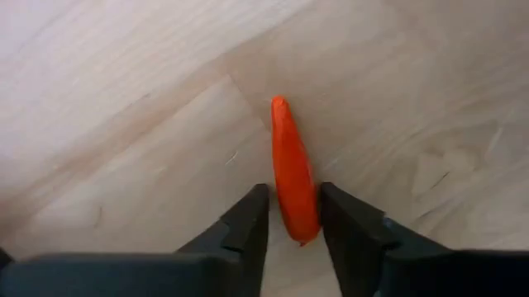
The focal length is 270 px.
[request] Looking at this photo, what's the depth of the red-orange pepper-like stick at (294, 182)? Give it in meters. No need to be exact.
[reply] 0.09m
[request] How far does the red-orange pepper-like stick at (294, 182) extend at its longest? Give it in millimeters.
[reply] 54mm
